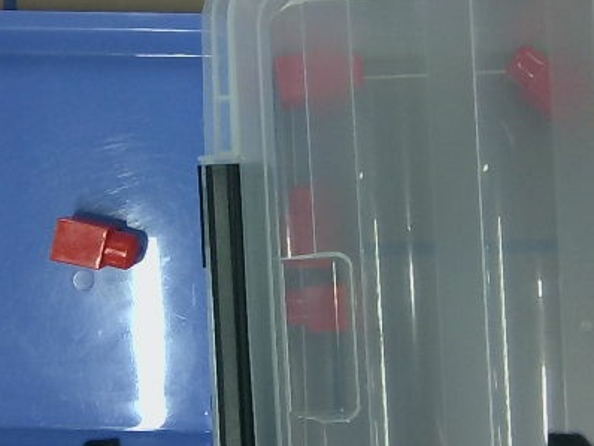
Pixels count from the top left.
depth to the spot at 87,64:
50 cm
estimated depth of the spot at 194,173:
51 cm
the spot at 145,391 z-depth:
52 cm
the spot at 26,106 range from camera:
50 cm
the spot at 78,182 depth value:
51 cm
the spot at 29,164 distance from viewpoint:
50 cm
